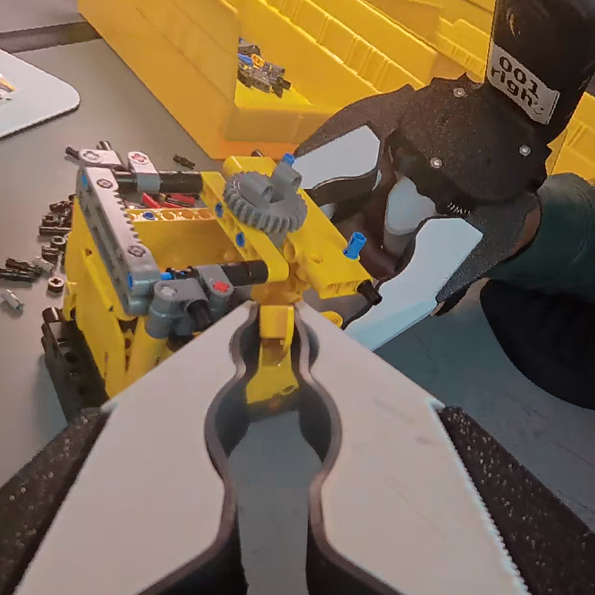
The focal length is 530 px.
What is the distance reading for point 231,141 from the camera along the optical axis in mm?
409

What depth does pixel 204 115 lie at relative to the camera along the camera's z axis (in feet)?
1.345

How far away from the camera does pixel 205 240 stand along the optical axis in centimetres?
19.0

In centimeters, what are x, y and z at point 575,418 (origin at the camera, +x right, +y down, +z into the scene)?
(17.7, 7.9, 33.3)

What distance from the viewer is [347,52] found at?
1.811 ft

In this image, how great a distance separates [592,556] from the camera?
68 mm

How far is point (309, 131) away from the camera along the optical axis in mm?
432

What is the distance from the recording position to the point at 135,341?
0.163m

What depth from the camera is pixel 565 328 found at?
377mm

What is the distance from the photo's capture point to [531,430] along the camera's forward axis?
30.9 cm
